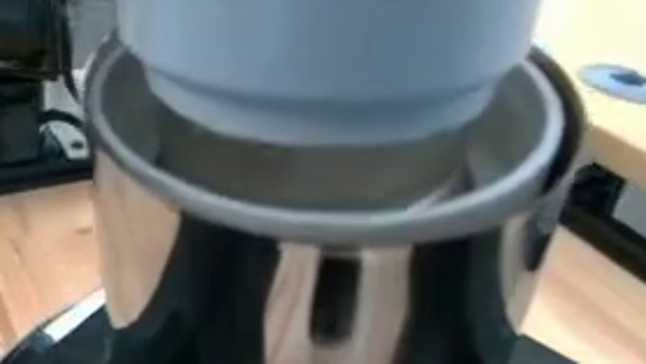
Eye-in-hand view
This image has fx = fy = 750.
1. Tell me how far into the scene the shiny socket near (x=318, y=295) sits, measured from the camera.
6.0cm.
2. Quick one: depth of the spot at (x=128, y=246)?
6.5cm.
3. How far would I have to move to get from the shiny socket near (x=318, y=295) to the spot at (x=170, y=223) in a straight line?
1.3cm.
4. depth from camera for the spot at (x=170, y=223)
6.1cm.
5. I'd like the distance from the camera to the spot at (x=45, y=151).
53.4cm.
